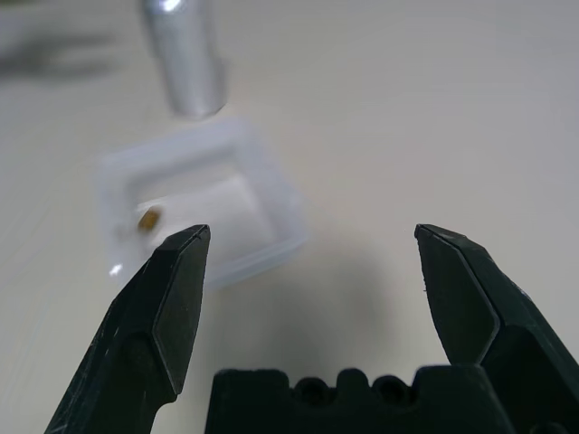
Which of these two is further from the camera: pixel (125, 146), pixel (286, 340)?
Pixel (125, 146) is the farther one.
What depth does the camera see pixel (209, 223) at in centimeters?
The camera is 25.3 cm from pixel (209, 223).
Say the depth of pixel (445, 283). (in centimeters)
10.2 cm.
Find the depth of pixel (31, 239). (in centimeters)
Looks like 26.0 cm.
How distant is pixel (125, 146) from pixel (333, 393) in centimeters?
About 30.8 cm.
So how far away from us is pixel (563, 216) in this picture in centimeters?
Depth: 25.0 cm.
